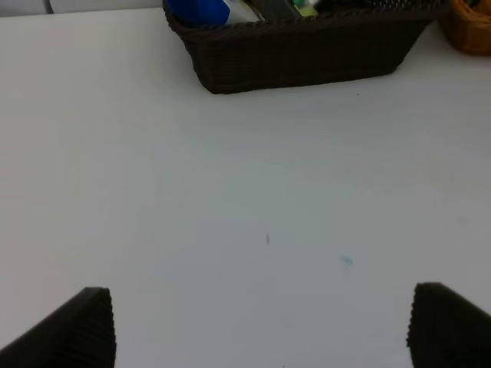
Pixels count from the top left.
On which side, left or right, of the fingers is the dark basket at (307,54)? right
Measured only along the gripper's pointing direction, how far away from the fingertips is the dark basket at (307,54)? 41.8 centimetres
